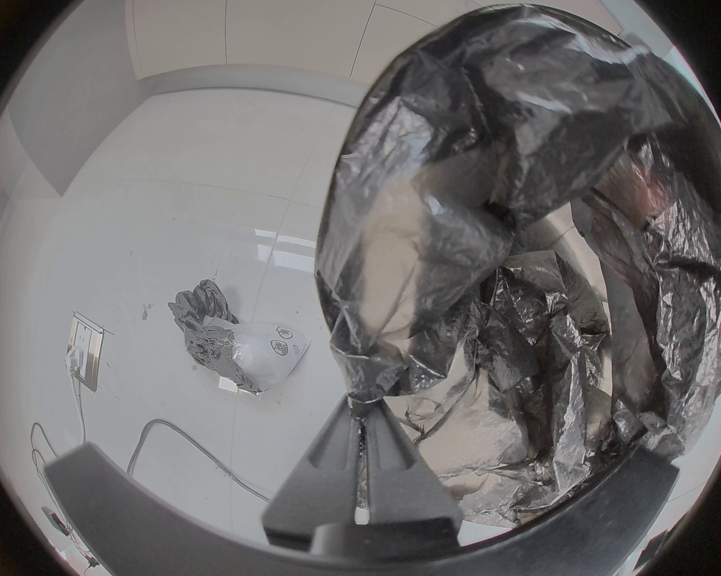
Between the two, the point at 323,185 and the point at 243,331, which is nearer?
the point at 243,331

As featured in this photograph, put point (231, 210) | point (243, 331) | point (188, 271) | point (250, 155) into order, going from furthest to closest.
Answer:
point (250, 155) → point (231, 210) → point (188, 271) → point (243, 331)

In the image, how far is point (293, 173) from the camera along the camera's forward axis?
1.211 ft

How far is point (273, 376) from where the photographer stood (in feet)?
0.67

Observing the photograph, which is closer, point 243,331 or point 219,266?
point 243,331

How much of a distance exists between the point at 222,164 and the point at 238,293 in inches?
11.79

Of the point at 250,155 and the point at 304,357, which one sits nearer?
the point at 304,357

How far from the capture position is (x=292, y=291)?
301 millimetres

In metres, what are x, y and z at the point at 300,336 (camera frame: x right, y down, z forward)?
(-0.086, 0.069, 0.274)

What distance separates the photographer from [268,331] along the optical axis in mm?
230

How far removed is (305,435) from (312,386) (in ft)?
0.25

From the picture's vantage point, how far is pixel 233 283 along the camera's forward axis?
0.910ft

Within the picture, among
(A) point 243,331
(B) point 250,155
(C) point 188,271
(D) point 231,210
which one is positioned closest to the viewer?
(A) point 243,331

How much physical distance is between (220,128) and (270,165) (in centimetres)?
22.4

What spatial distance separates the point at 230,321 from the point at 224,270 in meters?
0.09

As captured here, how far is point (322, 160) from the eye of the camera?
40.2 centimetres

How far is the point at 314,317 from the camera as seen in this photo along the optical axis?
0.30 m

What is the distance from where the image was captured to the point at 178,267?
0.25 metres

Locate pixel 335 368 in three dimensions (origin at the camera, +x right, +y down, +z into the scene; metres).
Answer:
(-0.038, 0.120, 0.286)

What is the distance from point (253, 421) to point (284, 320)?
0.517ft

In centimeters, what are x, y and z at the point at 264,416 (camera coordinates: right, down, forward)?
(-13.7, 18.2, 23.5)

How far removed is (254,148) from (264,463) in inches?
23.70

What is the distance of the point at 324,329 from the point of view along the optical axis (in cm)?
30.0
